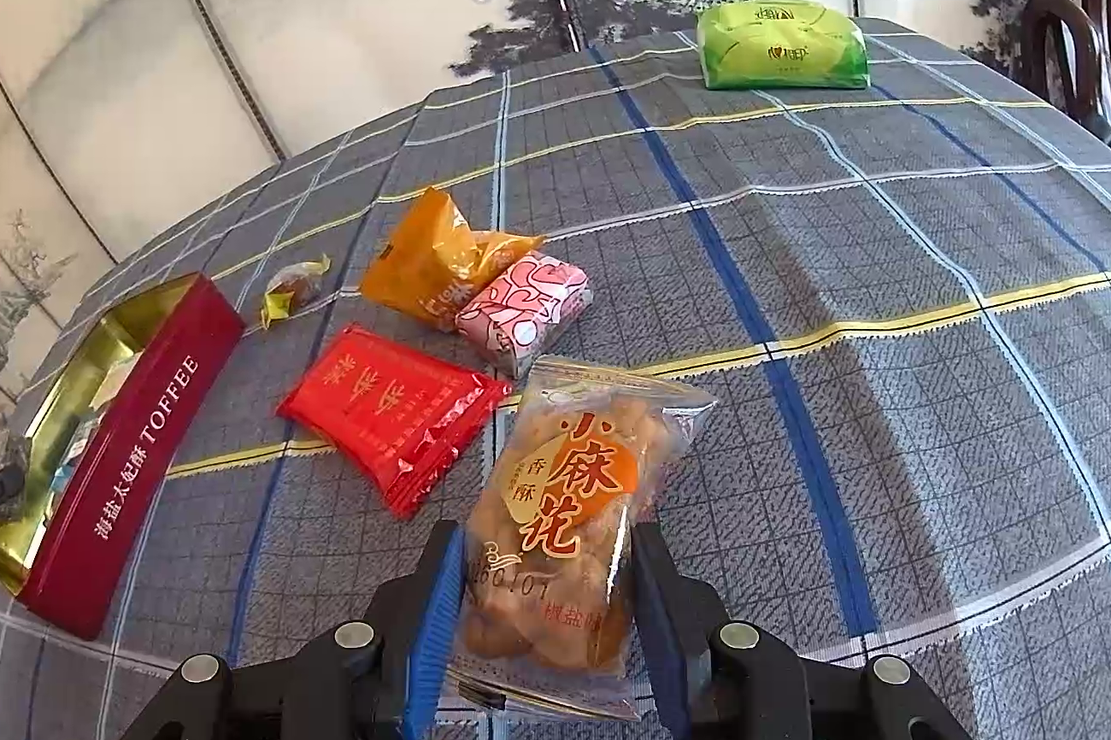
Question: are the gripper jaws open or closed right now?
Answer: Open, with a bag between them

Question: What would the pink packet at (525, 307) measure tip to tip?
Answer: 5.1 centimetres

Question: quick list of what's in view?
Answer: A clear snack bag between the gripper jaws, red, orange and pink packets, a small wrapped candy, a dark red toffee tin and a green pack on a cloth-covered table.

Question: From where this photo was taken, how far away is the green pack at (781, 47)?
Answer: 30.0 centimetres

Question: how wide would u say the pink packet at (525, 307) is
Answer: 3.3 centimetres

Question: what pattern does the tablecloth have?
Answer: Plaid with blue, yellow and white stripes

